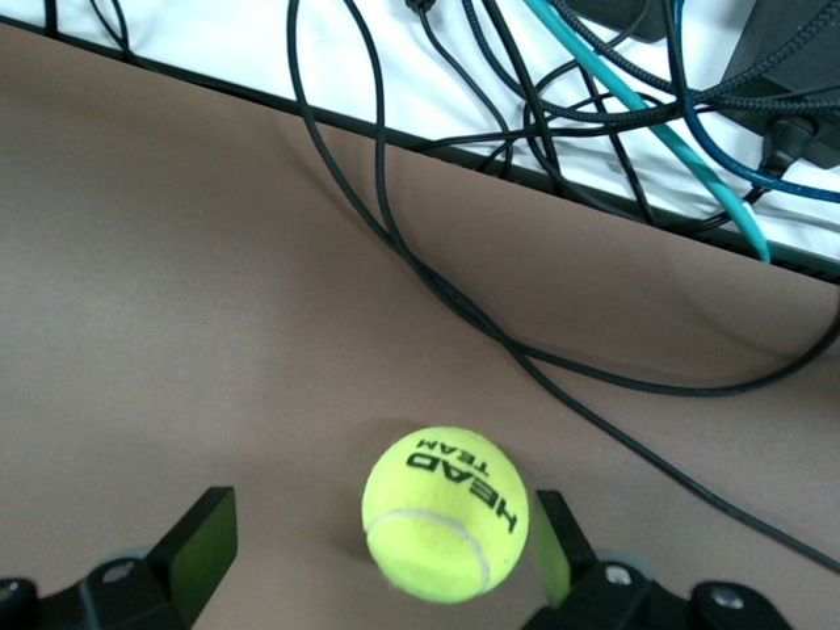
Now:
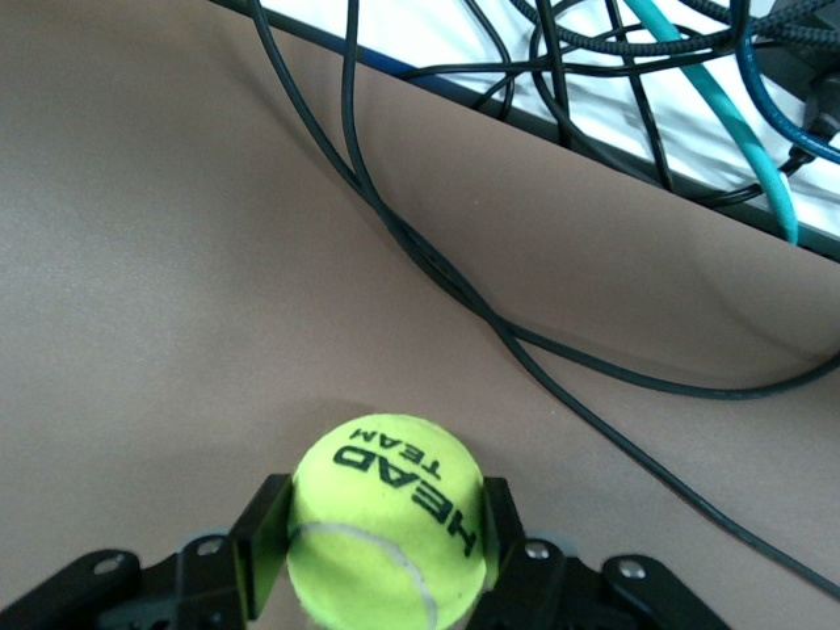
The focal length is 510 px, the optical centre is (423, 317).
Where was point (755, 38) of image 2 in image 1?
[699, 106]
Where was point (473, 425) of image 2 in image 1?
[495, 429]
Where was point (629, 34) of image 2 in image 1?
[604, 100]
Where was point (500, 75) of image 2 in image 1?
[501, 141]
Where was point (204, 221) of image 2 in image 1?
[273, 278]
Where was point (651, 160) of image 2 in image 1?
[633, 198]
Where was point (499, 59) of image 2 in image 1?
[499, 128]
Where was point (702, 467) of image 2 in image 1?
[693, 455]
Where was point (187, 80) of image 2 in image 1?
[254, 170]
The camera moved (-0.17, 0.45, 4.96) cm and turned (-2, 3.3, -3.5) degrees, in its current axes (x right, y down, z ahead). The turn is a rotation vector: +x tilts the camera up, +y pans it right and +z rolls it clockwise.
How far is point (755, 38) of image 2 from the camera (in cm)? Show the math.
Match in image 1: (699, 106)
Lens distortion: small
Without the rotation = (699, 106) rotated by (2, -3.3, 3.5) degrees = (678, 108)
Parallax in x = 678 - 755 = -77 px
Pixels from centre = 678 - 423 = 255 px
Depth = (focal length · move right - pixels from centre · move ahead) / parallax = (510 · (-0.17) - 255 · 4.96) / (-77) = (-86.7 - 1264.8) / (-77) = -1351.5 / (-77) = 17.6 cm
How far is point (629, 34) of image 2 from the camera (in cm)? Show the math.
Match in image 1: (604, 100)
Lens distortion: small
Without the rotation = (604, 100) rotated by (2, -3.3, 3.5) degrees = (587, 94)
Parallax in y = 94 - 34 = 60 px
Pixels from centre = 94 - 317 = -223 px
Depth = (focal length · move down - pixels from centre · move ahead) / parallax = (510 · 0.45 - (-223) · 4.96) / 60 = (229.5 - (-1106.08)) / 60 = 1335.58 / 60 = 22.3 cm
